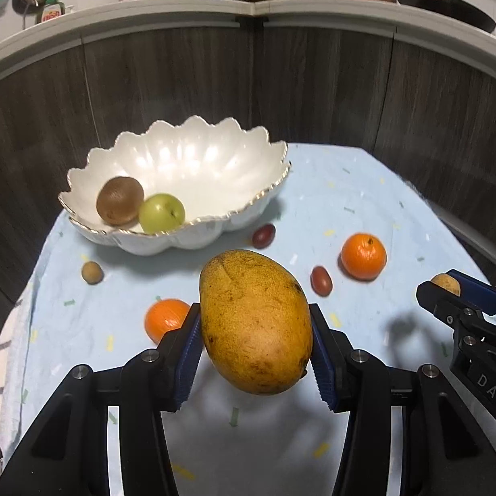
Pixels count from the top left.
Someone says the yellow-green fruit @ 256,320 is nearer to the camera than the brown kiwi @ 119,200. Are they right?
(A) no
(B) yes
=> (B)
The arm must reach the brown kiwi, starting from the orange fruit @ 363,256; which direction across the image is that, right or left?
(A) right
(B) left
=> (B)
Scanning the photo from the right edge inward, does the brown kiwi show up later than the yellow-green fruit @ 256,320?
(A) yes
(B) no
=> (A)
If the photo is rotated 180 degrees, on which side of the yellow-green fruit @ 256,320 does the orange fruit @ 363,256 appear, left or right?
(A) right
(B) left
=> (B)
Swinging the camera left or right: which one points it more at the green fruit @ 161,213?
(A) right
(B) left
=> (B)
